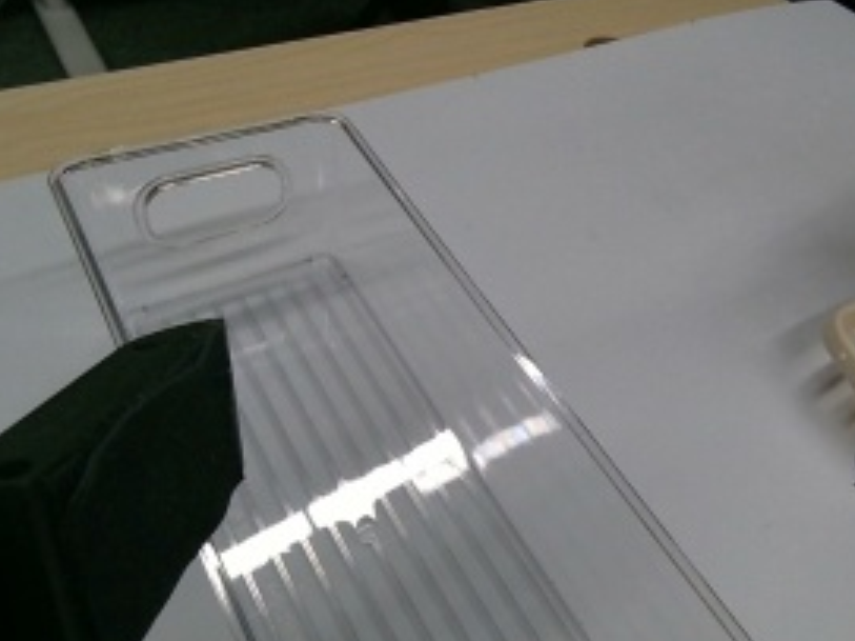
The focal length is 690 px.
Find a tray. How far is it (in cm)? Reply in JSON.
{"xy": [455, 576], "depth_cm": 23.3}
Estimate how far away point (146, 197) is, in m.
0.241
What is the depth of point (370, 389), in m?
0.271
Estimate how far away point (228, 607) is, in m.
0.212
